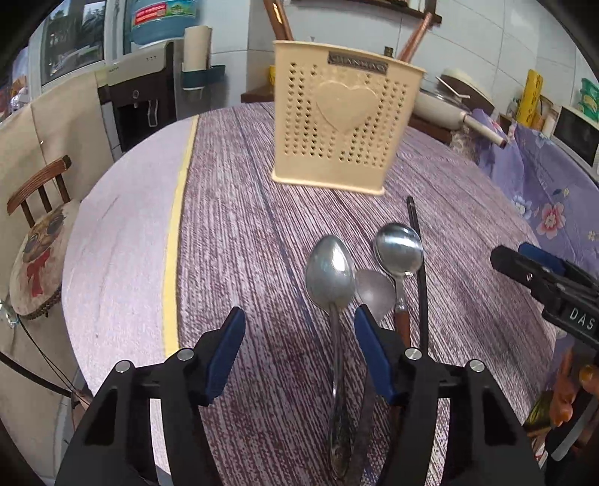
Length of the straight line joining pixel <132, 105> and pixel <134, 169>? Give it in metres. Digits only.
0.627
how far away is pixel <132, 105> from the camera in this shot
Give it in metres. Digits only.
0.546
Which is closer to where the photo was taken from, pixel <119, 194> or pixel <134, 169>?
pixel <119, 194>
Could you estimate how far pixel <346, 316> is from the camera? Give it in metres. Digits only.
0.148
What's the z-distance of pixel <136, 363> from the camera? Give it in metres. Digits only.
0.106
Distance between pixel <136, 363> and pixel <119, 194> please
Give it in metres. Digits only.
0.223
